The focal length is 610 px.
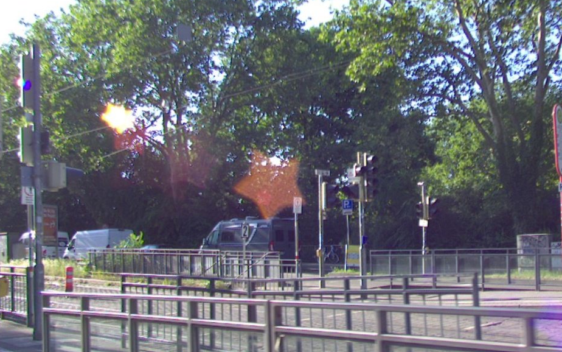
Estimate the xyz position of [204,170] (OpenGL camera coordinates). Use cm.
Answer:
(-548, 33, -4543)

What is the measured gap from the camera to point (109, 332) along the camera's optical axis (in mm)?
11066

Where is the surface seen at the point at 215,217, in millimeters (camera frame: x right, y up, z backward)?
(-4442, -2835, -42576)

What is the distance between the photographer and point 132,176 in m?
49.0

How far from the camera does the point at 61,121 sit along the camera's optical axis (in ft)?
127

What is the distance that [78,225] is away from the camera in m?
54.1

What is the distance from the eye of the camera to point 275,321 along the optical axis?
1171 cm

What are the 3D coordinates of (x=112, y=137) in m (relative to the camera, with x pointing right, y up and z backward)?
(-10.71, 2.34, -40.59)

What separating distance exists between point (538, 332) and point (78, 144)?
34.4 metres

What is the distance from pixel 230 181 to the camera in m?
42.7

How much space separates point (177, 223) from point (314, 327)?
113ft

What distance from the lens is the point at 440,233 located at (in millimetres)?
29619

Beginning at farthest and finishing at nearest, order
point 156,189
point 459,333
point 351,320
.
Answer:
point 156,189
point 351,320
point 459,333

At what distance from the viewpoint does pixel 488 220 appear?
1128 inches

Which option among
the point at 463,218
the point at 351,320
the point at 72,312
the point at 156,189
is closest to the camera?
the point at 351,320

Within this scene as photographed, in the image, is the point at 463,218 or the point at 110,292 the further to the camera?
the point at 463,218

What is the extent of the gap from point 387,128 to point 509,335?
22.1m

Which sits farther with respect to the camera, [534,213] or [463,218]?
[463,218]

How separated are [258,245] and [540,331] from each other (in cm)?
2009

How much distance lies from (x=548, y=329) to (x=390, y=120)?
2132cm

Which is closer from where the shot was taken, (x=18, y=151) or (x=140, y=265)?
(x=140, y=265)

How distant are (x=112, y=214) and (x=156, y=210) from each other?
3.53 m

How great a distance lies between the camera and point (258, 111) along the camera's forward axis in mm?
50262
